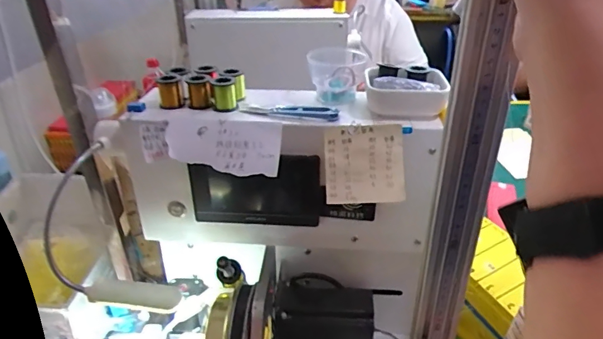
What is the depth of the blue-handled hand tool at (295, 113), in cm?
45.1
